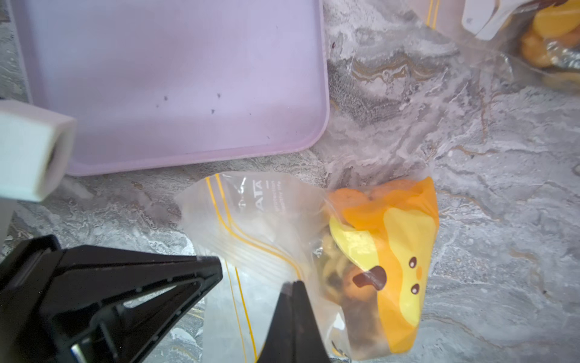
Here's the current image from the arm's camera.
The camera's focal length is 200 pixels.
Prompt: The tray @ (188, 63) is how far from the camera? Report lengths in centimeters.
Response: Approximately 18.9 cm.

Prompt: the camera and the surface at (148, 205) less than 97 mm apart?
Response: no

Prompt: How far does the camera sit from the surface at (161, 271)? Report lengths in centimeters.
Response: It's 11.7 cm away.

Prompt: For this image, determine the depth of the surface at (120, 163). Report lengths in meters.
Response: 0.199 m from the camera.

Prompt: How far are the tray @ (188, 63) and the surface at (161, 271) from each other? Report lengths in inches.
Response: 6.6 in or so.

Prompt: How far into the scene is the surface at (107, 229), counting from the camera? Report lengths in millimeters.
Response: 211 mm.

